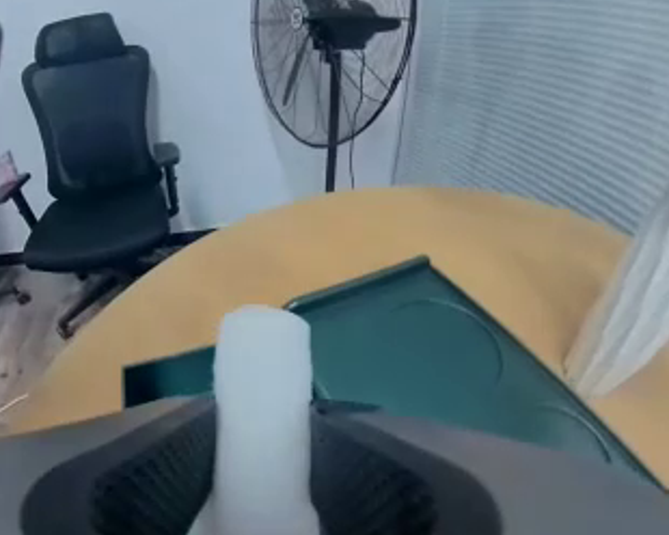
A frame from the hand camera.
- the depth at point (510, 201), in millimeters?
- 608 mm
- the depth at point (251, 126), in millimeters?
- 1379 mm
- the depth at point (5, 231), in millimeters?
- 1204 mm
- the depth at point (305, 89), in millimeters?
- 1029 mm
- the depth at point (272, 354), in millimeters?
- 120 mm
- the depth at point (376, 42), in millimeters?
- 890 mm
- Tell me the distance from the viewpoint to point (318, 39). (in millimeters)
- 876 mm
